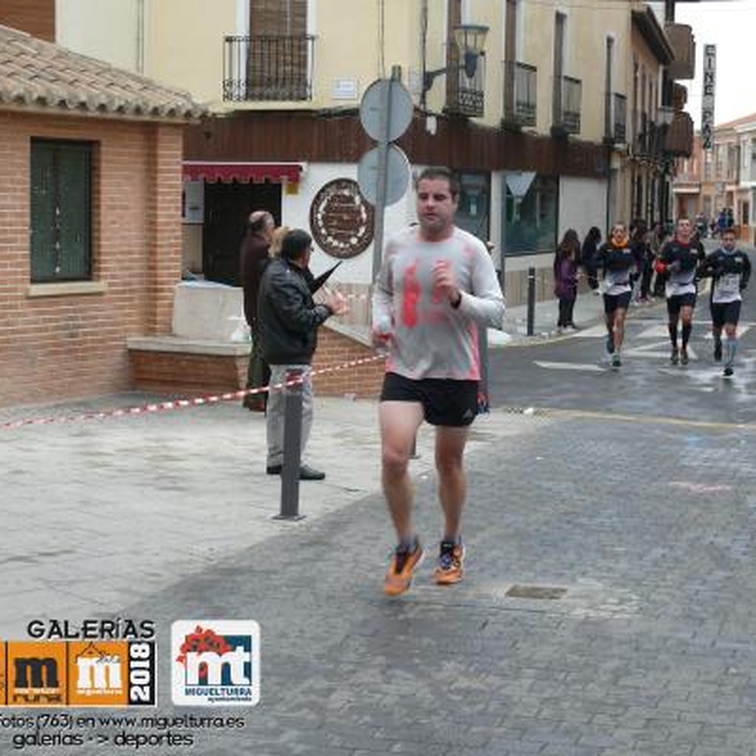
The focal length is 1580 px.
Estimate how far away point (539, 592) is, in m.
7.371
